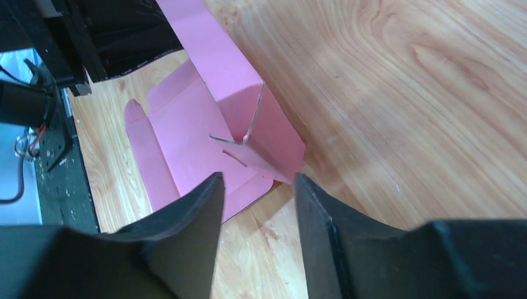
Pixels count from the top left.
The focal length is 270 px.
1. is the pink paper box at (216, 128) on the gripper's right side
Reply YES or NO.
NO
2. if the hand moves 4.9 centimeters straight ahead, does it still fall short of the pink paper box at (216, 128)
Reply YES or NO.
YES
